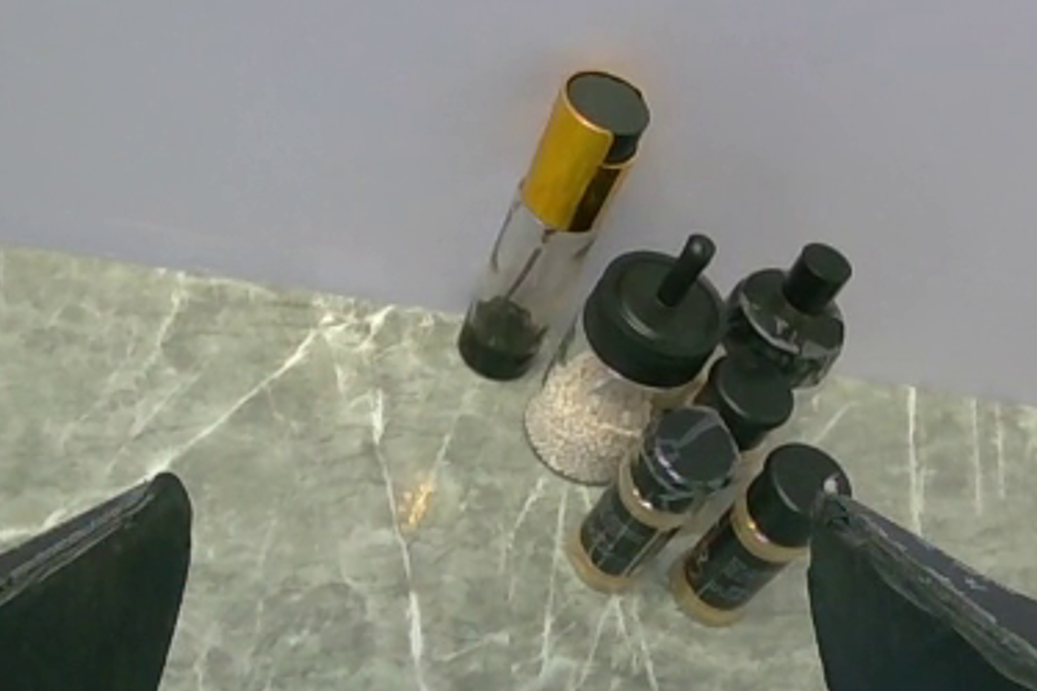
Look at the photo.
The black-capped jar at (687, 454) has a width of 35 millimetres.
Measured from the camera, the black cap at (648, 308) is 479 millimetres away.
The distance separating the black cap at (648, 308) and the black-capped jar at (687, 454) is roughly 74 millimetres.
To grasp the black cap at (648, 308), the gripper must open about 64 millimetres.
